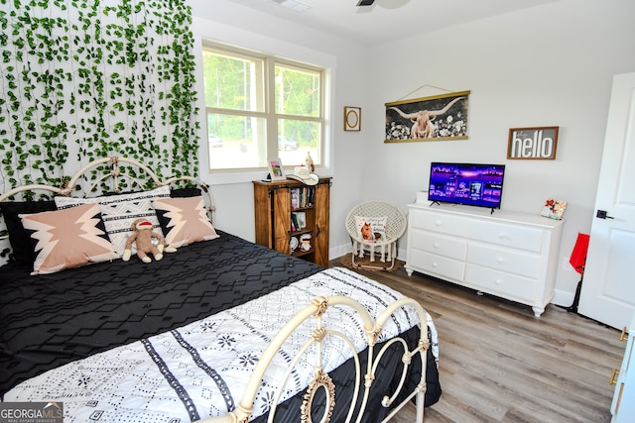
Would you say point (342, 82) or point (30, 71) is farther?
point (342, 82)

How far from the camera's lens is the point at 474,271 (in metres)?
3.10

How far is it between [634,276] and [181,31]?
3926 millimetres

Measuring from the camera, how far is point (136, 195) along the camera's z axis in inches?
93.1

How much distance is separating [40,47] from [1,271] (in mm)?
1377

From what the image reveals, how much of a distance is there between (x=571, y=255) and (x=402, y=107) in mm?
2232

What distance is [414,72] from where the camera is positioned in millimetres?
3730

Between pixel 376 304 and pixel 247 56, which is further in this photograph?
pixel 247 56

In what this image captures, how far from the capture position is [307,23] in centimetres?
333

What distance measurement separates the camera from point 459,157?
11.4 feet

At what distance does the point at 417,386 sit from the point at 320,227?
214cm

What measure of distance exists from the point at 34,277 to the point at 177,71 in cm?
176

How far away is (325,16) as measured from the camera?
3.14 m

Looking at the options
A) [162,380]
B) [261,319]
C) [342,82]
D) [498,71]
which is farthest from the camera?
[342,82]

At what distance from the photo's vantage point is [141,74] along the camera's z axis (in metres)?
2.49

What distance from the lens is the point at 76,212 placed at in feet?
6.51

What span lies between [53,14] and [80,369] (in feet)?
7.35

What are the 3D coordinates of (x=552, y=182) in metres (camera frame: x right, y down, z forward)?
(2.06, -0.25, 2.91)

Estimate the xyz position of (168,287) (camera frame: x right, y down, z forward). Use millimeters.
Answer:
(-750, 384, 1664)

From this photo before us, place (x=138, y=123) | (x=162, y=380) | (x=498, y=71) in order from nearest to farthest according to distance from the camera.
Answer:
(x=162, y=380), (x=138, y=123), (x=498, y=71)

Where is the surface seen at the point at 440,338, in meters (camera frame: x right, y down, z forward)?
(0.90, 0.93, 2.44)

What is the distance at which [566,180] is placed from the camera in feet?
9.32
